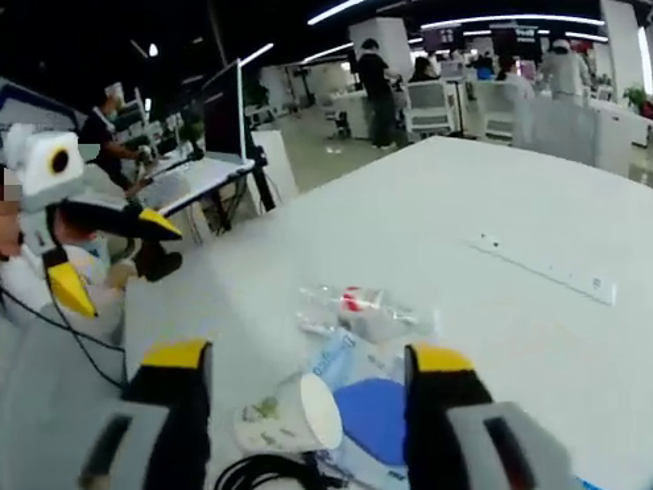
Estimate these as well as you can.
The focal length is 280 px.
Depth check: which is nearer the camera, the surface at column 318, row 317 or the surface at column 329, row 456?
the surface at column 329, row 456
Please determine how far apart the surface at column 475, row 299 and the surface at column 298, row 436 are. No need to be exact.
roughly 11 inches
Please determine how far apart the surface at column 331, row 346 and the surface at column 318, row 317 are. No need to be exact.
roughly 2 inches
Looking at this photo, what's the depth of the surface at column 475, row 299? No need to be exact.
roughly 13 inches
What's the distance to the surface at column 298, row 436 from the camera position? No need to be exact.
roughly 7 inches
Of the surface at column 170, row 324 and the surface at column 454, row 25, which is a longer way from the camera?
the surface at column 454, row 25
